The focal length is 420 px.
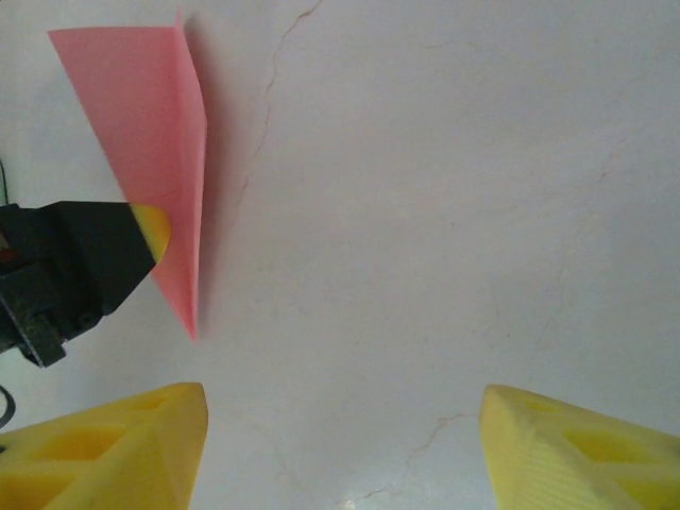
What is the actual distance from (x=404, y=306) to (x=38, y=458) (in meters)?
0.149

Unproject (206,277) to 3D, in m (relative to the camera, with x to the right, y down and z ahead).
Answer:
(-0.086, 0.015, 0.272)

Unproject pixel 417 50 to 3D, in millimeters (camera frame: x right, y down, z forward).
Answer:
(35, -90, 182)

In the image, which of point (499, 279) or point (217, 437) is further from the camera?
point (217, 437)

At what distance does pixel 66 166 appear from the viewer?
384 millimetres

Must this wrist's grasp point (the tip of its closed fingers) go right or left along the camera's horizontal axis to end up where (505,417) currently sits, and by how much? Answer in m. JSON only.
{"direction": "right", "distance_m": 0.031}

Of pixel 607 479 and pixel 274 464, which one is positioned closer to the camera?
pixel 607 479

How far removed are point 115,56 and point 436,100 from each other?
0.227 metres

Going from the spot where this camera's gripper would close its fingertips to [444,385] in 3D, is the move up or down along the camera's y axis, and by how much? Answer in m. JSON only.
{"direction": "down", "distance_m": 0.023}

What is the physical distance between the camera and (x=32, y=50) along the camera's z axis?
1.377 ft

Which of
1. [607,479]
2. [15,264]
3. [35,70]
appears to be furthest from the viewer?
[35,70]

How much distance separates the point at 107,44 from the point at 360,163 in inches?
8.26

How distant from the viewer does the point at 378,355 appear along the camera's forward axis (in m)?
0.199

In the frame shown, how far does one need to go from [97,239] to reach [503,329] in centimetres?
19.3

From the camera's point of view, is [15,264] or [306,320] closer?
[15,264]

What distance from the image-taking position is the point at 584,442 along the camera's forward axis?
0.233 ft

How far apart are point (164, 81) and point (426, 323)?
23.1 cm

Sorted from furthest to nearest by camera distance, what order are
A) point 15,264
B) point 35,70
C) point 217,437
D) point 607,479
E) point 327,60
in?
point 35,70
point 217,437
point 327,60
point 15,264
point 607,479

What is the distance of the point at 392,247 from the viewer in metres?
0.193

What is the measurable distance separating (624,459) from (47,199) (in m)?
0.490

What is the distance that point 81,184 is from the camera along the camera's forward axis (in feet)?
1.211

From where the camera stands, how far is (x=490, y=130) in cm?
16.6

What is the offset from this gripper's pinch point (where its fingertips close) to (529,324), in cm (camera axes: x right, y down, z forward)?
(7.2, -0.7, 6.6)

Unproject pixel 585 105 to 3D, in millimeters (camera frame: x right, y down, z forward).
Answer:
(88, -53, 146)

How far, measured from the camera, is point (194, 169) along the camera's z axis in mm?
263

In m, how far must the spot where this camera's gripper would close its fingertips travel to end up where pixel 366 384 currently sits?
0.115

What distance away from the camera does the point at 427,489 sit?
187 millimetres
